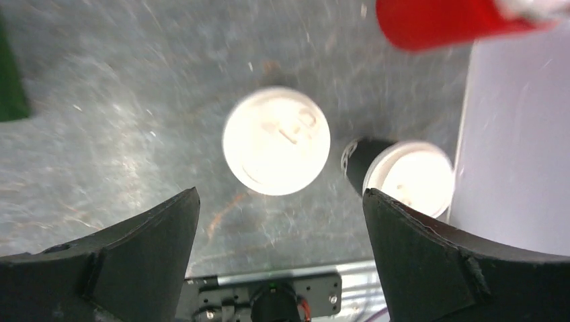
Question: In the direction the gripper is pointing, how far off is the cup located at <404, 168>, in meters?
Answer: 0.080 meters from the fingertips.

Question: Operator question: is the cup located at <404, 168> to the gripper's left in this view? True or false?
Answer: false

